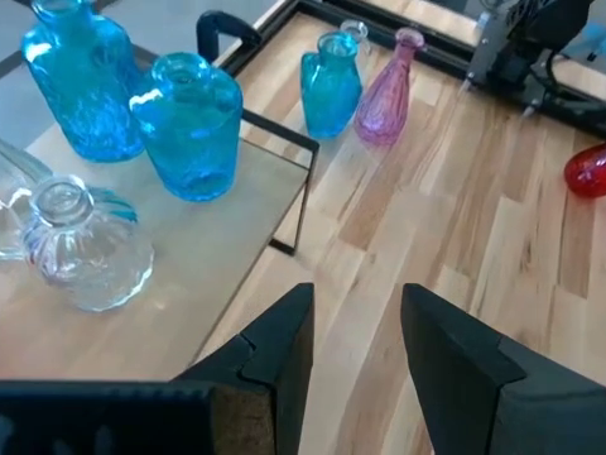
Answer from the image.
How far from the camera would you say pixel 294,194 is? Roughly 0.326 metres.
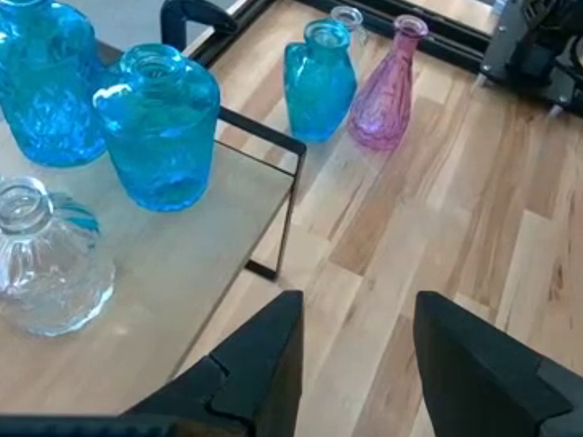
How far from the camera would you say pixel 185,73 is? Roughly 0.289 metres.
